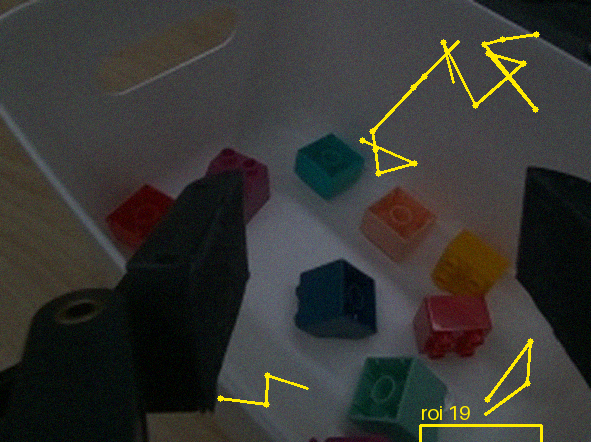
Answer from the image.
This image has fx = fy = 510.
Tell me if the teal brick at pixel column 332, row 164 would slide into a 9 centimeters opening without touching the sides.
Yes.

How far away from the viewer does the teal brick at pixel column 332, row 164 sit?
Seen from the camera, the teal brick at pixel column 332, row 164 lies at a depth of 32.0 centimeters.

